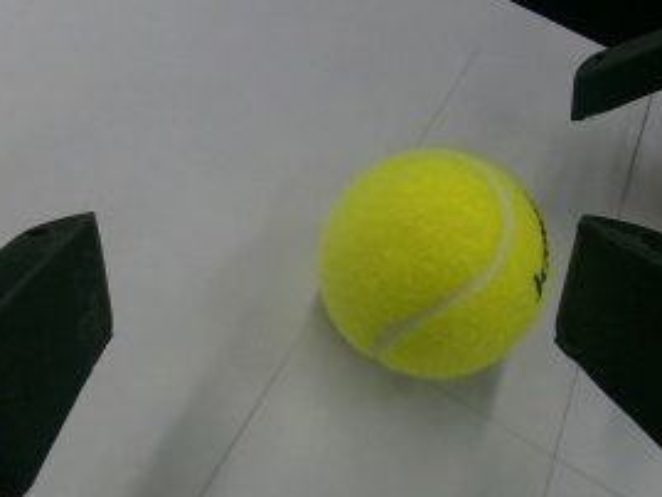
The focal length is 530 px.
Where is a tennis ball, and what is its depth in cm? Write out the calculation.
Pixel: (431, 252)
Opposite edges: (318, 264), (547, 264)
Apparent size = 547 - 318 = 229 px
True size ≈ 6.1 cm
Distance = focal length · true size / apparent size = 530 · 6.1 / 229 = 14.1 cm
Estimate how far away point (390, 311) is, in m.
0.137
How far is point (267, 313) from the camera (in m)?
0.179
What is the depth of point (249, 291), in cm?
18.1
